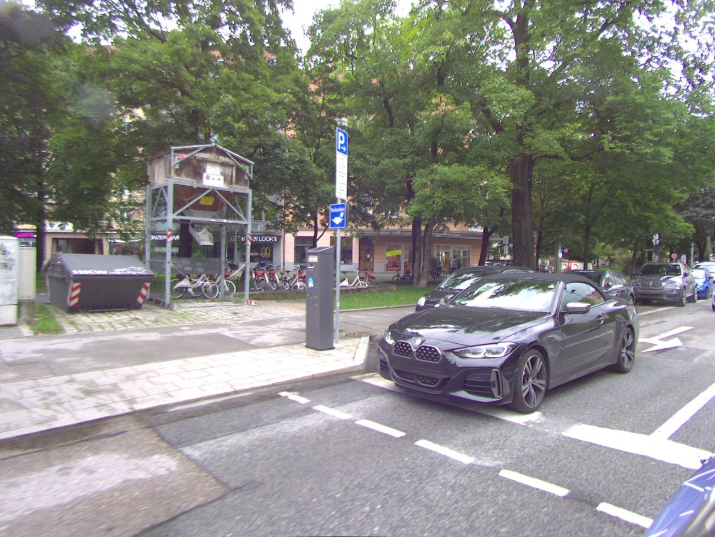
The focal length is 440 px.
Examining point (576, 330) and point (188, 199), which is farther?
point (188, 199)

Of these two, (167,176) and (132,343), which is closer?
(132,343)

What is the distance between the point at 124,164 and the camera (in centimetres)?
1429

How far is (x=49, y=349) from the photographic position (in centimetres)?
657

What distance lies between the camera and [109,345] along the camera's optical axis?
6.95 m

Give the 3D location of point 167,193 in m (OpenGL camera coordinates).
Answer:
(-5.12, 1.95, -11.74)

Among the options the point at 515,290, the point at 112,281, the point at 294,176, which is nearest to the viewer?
the point at 515,290

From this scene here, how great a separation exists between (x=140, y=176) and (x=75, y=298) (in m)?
5.64

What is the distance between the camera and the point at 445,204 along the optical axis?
748 inches

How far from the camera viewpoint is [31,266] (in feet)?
29.7

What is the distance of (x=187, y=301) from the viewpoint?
13233mm

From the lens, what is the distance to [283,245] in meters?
42.7

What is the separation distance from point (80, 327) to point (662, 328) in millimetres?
13200

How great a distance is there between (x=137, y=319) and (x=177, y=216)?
3295 mm

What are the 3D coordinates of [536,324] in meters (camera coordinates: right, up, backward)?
(1.92, -0.58, -4.85)

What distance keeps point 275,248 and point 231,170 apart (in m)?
30.2

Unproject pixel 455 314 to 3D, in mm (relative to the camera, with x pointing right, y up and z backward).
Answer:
(1118, -511, -5156)

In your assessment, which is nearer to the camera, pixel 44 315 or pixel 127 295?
pixel 44 315

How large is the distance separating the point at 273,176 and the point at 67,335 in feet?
31.0

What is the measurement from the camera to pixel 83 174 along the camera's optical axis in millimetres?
14555

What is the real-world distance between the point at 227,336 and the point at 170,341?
1.00 m

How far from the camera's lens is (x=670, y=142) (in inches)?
634

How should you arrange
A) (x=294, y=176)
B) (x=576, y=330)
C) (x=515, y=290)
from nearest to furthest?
(x=576, y=330) → (x=515, y=290) → (x=294, y=176)
